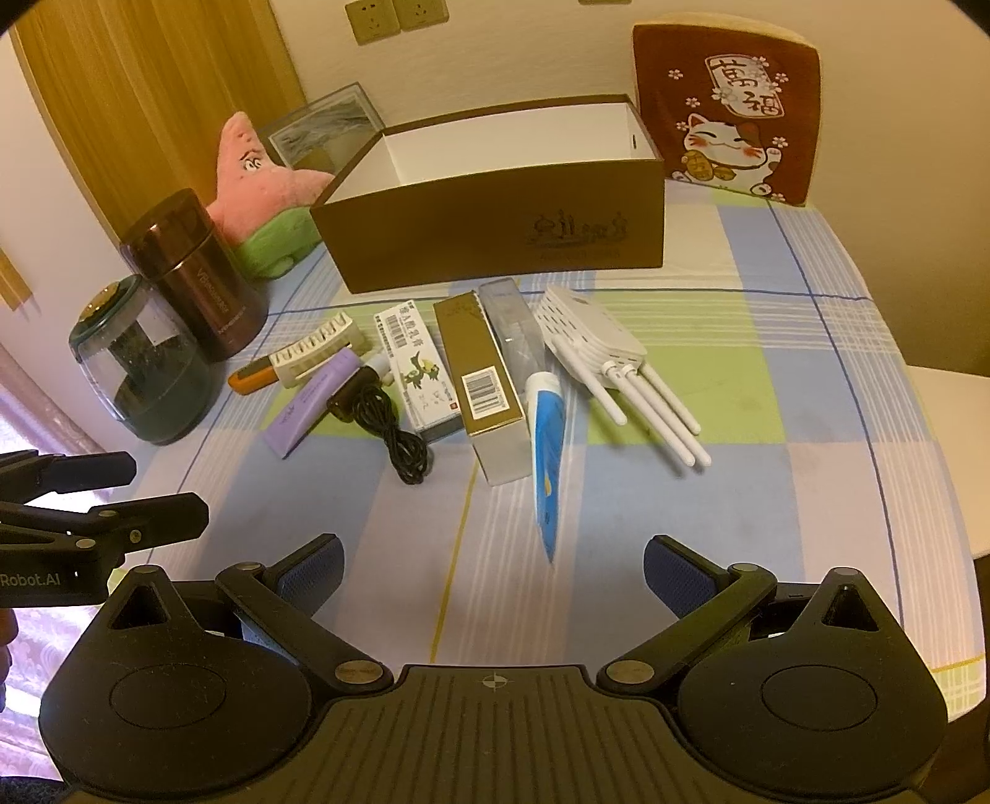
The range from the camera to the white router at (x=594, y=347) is 303 millimetres.
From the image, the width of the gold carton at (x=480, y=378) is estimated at 35 millimetres.
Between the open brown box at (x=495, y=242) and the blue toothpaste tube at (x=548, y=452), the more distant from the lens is the open brown box.
